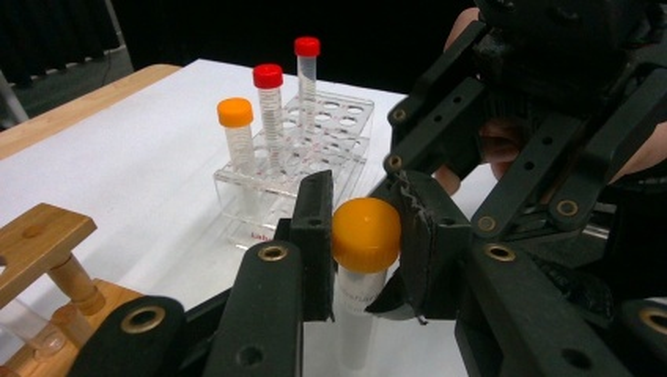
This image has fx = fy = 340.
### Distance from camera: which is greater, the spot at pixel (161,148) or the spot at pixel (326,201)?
The spot at pixel (161,148) is the more distant one.

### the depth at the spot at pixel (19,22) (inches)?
Looks like 68.4 inches.

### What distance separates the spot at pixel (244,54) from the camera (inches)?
45.9 inches.

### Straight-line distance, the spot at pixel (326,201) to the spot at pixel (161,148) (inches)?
14.0 inches or so.

